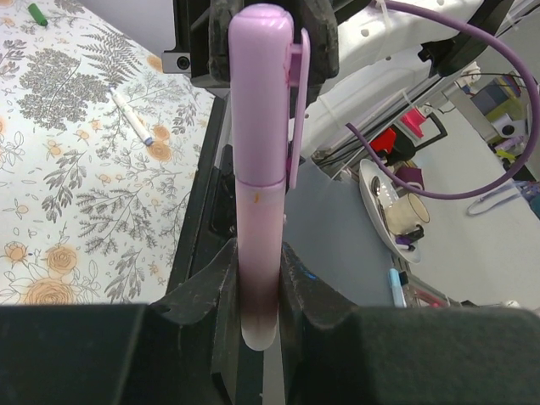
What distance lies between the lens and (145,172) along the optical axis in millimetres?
456

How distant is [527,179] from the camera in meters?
2.27

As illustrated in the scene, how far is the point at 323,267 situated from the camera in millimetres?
614

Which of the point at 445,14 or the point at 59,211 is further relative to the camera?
the point at 59,211

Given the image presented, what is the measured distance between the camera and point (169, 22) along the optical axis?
24.48 inches

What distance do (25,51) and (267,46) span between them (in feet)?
1.68

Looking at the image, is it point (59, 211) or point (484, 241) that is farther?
point (484, 241)

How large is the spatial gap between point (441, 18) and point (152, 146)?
39.1cm

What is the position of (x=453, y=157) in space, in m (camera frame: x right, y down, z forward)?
(1.443, -0.353, 2.631)

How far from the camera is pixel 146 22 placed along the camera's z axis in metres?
0.62

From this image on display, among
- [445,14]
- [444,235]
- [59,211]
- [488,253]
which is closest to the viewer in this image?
[445,14]

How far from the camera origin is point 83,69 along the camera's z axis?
483 millimetres

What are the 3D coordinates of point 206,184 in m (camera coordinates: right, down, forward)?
(-0.100, -0.028, 0.524)

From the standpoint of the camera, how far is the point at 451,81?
2.194 feet

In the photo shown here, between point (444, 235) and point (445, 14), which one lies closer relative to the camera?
point (445, 14)

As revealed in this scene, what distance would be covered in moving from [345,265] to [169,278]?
1.251ft

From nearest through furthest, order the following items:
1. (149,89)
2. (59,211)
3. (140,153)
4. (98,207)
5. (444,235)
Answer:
(59,211), (98,207), (140,153), (149,89), (444,235)

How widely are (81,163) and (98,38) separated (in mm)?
271

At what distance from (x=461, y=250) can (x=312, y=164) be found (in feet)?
6.11

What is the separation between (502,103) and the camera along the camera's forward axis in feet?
8.26

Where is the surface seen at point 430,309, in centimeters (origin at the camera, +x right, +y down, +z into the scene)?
(1.7, 1.1, 3.4)

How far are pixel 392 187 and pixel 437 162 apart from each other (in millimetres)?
2019

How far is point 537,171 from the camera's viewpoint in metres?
2.31
